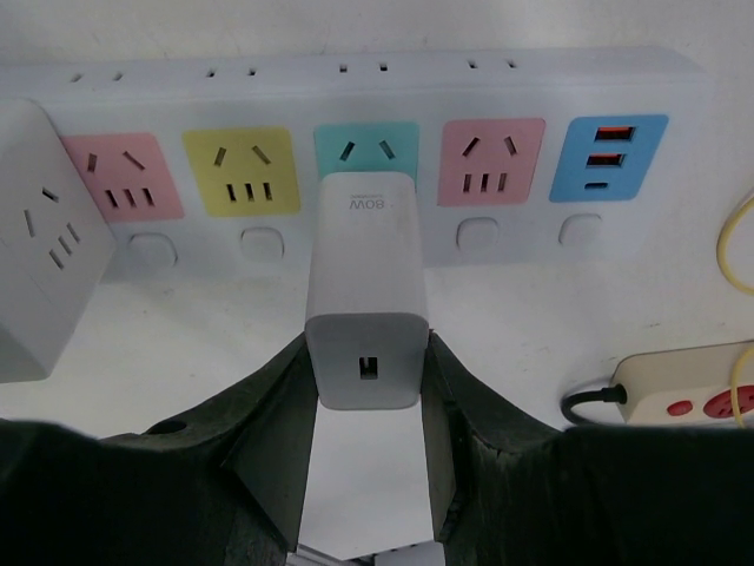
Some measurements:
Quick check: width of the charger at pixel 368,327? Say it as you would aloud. three centimetres
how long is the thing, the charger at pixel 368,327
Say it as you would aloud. seven centimetres
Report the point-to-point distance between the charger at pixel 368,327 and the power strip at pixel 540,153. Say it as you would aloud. eight centimetres
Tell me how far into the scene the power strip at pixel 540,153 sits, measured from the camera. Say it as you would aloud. fifteen centimetres
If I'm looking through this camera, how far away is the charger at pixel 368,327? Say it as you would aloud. twelve centimetres
